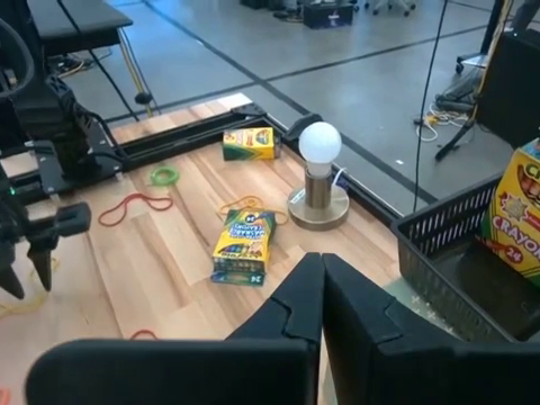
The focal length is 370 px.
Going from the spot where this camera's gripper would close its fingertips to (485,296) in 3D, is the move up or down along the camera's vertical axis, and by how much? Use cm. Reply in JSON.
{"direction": "down", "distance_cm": 5.4}

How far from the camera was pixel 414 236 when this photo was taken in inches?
10.92

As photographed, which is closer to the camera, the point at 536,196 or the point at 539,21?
the point at 536,196

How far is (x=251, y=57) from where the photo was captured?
136.14 inches

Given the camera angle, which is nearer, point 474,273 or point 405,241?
point 405,241

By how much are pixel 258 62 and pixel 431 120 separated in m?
1.69

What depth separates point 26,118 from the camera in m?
0.56

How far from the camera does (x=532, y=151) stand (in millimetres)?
246

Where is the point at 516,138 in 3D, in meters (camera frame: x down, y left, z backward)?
(-0.381, -1.482, -2.082)

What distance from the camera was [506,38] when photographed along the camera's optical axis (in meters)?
1.99

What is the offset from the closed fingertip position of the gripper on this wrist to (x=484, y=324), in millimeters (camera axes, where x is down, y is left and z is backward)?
(55, -113, -104)

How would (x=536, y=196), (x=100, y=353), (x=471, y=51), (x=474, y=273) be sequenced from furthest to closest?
(x=471, y=51) > (x=474, y=273) > (x=536, y=196) > (x=100, y=353)

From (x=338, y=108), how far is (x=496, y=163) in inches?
44.12

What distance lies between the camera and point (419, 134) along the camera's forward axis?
7.592ft

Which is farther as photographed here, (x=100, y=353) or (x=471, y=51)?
(x=471, y=51)

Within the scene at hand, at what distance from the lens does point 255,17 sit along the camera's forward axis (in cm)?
458.5

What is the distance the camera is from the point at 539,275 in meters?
0.27

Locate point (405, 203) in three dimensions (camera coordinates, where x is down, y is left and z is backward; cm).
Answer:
(0.3, -69.1, -181.1)

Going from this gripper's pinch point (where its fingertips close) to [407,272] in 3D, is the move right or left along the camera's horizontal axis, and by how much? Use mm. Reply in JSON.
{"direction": "right", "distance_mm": 89}

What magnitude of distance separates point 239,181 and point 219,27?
13.706 ft

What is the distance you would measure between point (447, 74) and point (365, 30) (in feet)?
4.54

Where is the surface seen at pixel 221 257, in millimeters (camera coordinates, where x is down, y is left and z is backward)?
(73, 64, -489)

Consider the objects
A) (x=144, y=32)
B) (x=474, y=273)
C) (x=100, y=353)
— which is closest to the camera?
(x=100, y=353)

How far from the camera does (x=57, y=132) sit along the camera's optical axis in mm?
578

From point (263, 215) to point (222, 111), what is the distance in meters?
0.39

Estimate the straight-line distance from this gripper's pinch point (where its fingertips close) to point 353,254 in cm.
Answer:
41.9

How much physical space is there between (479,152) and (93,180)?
2165mm
